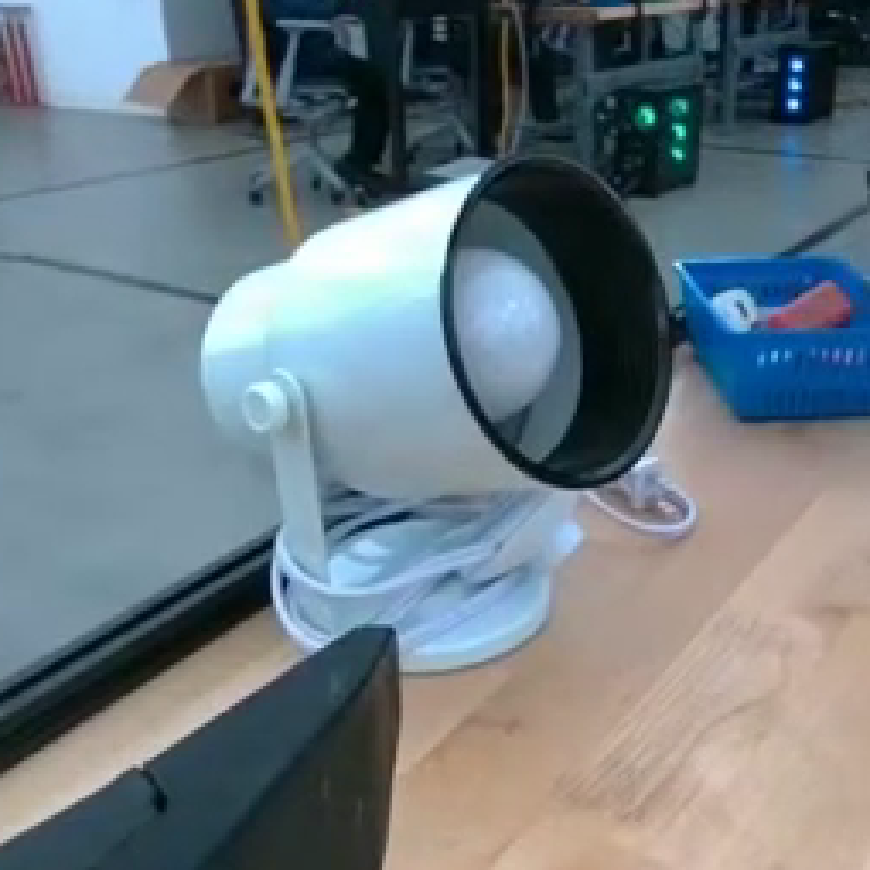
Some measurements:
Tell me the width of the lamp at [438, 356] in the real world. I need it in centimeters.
14.3 centimeters
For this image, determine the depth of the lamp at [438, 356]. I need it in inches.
12.6 inches
